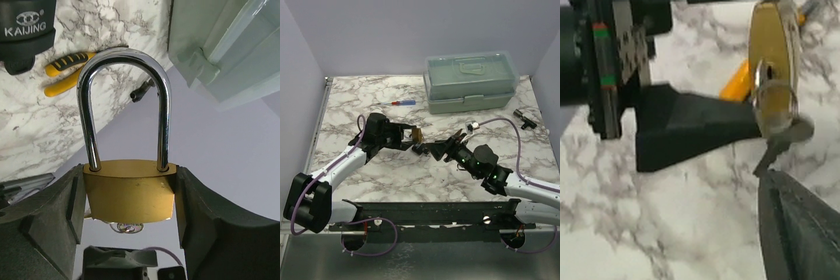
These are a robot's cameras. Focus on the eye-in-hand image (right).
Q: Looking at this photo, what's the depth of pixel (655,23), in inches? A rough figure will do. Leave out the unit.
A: 14
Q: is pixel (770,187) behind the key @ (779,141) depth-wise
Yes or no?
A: no
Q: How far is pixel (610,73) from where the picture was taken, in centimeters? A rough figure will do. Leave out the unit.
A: 24
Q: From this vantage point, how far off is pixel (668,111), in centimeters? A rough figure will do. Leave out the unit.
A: 27
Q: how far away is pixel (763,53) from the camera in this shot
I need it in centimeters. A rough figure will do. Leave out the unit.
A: 21
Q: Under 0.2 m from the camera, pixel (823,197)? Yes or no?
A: no
